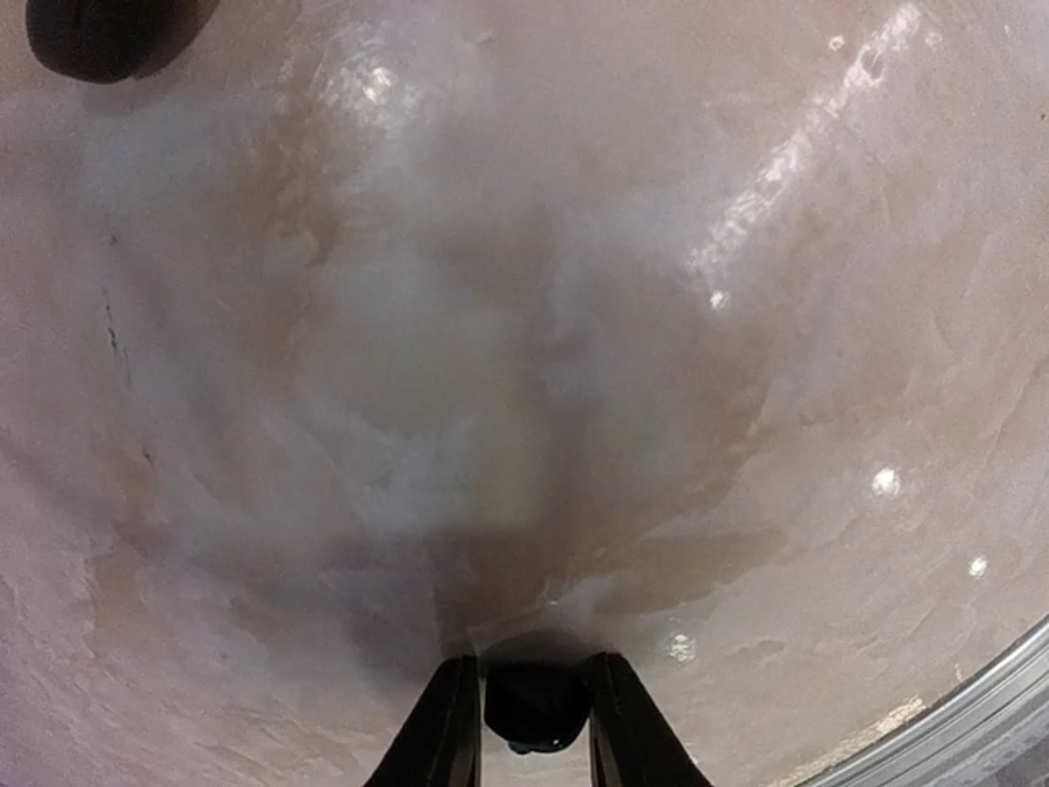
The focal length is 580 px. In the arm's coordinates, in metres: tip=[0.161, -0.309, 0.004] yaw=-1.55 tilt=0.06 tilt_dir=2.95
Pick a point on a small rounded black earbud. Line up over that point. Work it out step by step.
Small rounded black earbud: at (531, 705)
Going straight down, the gripper lands at: (533, 681)
Offset right in the picture ≈ 0.000 m
Offset up in the picture ≈ 0.006 m, ignoring height (the point only appears below the landing spot because of the viewpoint)
Picture right, in the arm's axes = (cos(yaw), sin(yaw)) = (cos(-1.55), sin(-1.55)) = (0.021, -1.000)
Picture up, in the arm's axes = (-sin(yaw), cos(yaw)) = (1.000, 0.021)
Move = offset right × picture right + offset up × picture up = 0.000 × (0.021, -1.000) + 0.006 × (1.000, 0.021) = (0.006, 0.000) m
Target = tip + move = (0.161, -0.309) + (0.006, 0.000) = (0.167, -0.309) m
Distance to move = √(0.006² + 0.000²) = 0.006 m
Lined up before the move (within 0.02 m)? 0.006 < 0.02, so yes
